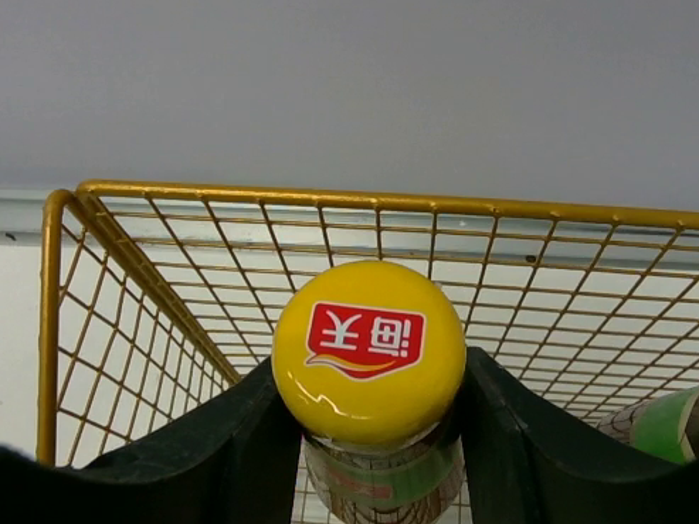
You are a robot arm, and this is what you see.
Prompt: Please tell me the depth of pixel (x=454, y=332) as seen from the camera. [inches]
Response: Roughly 4.0 inches.

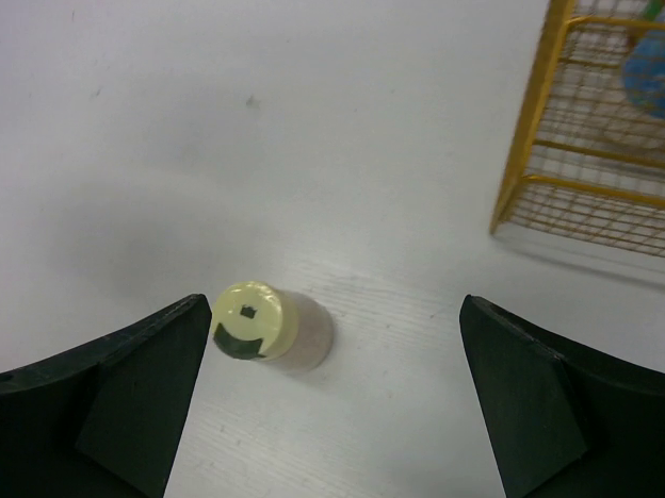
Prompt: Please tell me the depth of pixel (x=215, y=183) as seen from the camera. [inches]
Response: Roughly 15.7 inches.

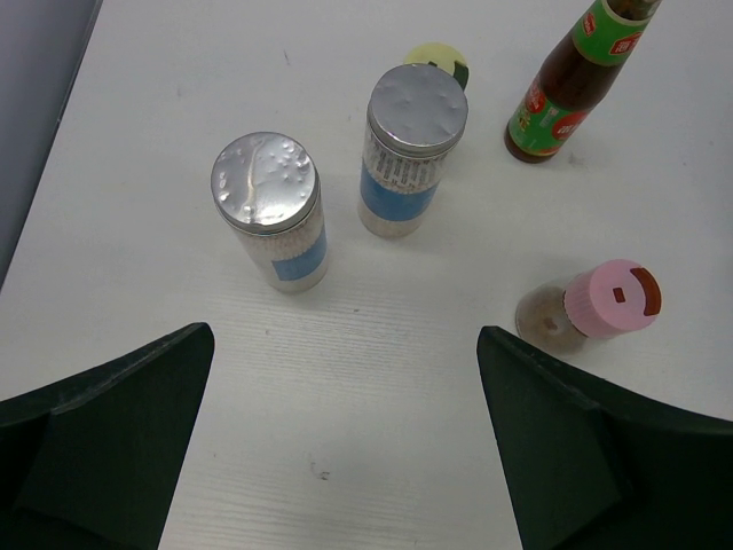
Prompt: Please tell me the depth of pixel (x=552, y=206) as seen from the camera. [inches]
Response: Roughly 15.9 inches.

